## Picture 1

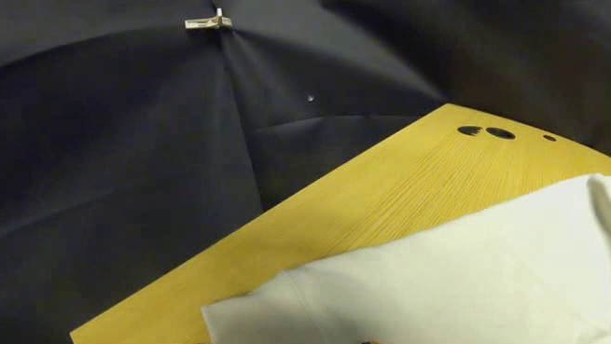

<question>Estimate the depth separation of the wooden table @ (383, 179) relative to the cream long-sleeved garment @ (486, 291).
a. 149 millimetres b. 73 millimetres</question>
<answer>a</answer>
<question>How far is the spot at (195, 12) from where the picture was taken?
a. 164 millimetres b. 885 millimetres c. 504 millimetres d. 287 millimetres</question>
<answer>c</answer>
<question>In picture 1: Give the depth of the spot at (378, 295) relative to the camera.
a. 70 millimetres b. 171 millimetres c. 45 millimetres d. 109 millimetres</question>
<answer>b</answer>
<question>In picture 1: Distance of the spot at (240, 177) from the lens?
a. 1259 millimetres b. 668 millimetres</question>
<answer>b</answer>
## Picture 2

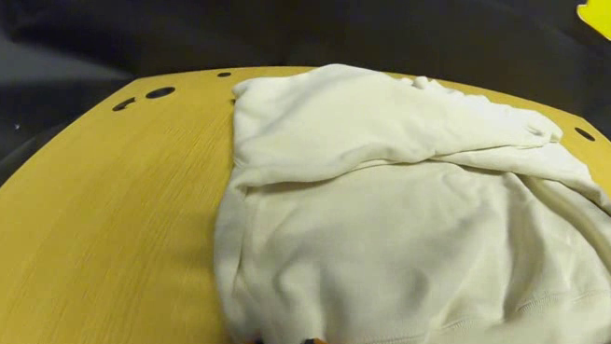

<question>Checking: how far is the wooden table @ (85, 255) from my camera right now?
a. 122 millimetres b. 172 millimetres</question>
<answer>b</answer>
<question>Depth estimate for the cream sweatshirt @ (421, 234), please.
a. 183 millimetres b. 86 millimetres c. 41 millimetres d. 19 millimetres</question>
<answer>a</answer>
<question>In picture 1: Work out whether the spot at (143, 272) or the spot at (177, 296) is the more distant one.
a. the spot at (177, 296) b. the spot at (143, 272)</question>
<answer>b</answer>
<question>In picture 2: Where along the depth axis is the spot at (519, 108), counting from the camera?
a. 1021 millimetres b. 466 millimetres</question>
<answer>b</answer>
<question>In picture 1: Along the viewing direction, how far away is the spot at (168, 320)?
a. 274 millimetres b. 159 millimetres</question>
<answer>b</answer>
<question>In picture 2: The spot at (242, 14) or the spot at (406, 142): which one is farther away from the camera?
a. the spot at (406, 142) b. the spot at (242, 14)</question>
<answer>b</answer>
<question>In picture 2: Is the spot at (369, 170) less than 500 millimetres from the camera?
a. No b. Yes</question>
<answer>b</answer>
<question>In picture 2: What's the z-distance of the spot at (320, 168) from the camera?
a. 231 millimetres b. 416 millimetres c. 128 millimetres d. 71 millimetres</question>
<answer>a</answer>
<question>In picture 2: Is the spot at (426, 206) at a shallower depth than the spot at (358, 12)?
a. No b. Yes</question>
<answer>b</answer>
